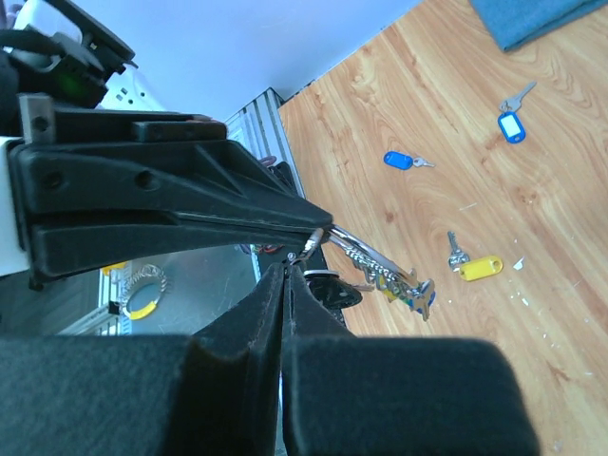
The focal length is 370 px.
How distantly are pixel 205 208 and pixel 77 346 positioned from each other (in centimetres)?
12.9

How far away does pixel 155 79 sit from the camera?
2.326 ft

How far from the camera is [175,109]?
77.4cm

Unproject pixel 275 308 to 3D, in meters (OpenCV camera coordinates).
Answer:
(-0.007, 0.022, 0.098)

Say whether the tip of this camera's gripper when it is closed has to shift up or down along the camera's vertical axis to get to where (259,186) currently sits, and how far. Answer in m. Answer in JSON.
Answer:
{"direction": "up", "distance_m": 0.039}

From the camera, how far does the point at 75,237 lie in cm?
14.9

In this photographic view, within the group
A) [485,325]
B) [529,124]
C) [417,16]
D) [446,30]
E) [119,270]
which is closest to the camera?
[485,325]

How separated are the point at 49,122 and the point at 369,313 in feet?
1.412

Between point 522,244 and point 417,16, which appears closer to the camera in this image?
point 522,244

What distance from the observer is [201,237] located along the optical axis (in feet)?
0.538

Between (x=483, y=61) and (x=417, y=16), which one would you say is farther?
(x=417, y=16)

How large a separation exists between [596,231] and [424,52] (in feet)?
1.228

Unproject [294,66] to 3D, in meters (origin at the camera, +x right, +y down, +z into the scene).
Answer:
(-0.015, -0.331, 0.771)

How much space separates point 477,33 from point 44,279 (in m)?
0.632

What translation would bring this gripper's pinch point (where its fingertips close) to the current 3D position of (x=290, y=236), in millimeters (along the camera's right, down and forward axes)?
(2, -15, 16)

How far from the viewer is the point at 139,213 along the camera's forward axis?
160 millimetres

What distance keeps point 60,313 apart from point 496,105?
2.837 metres

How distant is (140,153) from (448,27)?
1.963 ft

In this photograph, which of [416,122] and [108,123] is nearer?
[108,123]

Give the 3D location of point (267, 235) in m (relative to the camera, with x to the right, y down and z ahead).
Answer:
(-0.015, 0.004, 0.164)

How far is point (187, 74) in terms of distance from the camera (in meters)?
0.718

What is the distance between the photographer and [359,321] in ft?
1.643

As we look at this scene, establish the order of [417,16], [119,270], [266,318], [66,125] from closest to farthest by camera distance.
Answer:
[266,318]
[66,125]
[417,16]
[119,270]

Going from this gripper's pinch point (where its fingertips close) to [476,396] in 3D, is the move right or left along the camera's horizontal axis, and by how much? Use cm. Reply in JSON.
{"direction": "right", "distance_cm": 2.1}

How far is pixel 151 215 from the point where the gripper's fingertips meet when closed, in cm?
6.5

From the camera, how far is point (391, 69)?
0.624 m

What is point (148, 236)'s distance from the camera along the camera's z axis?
16.0 centimetres
